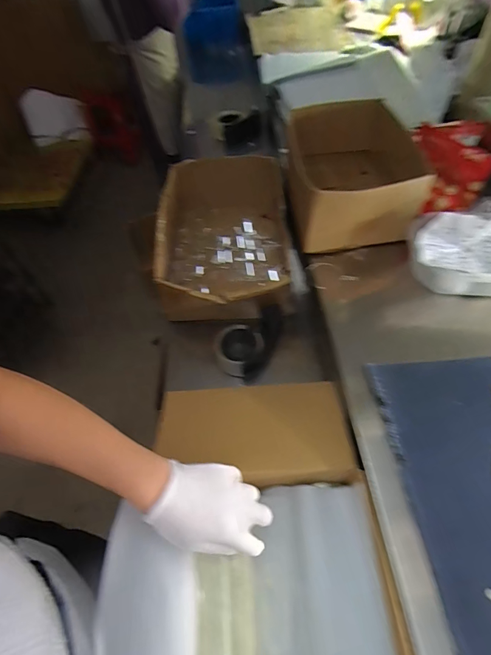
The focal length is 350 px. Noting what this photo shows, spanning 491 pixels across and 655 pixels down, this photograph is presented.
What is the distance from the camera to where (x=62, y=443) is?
34.3 centimetres

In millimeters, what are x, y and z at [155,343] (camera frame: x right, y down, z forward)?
(-455, 81, 1751)

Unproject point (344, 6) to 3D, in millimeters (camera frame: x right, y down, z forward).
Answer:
(476, -1546, 1676)

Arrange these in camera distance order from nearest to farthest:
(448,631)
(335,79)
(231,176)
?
(448,631), (231,176), (335,79)

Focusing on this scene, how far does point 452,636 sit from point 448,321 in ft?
1.517

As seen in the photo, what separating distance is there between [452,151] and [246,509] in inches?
24.89

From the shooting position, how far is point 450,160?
0.589 m

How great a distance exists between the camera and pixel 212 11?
1.690 m

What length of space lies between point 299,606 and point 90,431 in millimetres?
326

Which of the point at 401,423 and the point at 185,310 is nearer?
the point at 401,423

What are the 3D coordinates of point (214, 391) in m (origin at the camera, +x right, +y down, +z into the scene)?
(-0.050, 0.104, 0.562)

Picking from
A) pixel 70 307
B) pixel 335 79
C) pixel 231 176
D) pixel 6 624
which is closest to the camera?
pixel 6 624

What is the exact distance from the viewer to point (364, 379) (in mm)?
495

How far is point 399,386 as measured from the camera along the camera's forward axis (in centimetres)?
48.4

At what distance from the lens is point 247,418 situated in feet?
1.765

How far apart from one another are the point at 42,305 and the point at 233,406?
60.92 inches

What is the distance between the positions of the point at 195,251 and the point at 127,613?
0.710m

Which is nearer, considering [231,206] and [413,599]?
[413,599]

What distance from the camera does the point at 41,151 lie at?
7.512 feet

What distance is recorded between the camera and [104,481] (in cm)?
35.0

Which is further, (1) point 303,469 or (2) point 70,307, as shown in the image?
(2) point 70,307

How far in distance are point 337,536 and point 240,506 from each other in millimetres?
159

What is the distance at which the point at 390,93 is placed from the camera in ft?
3.470
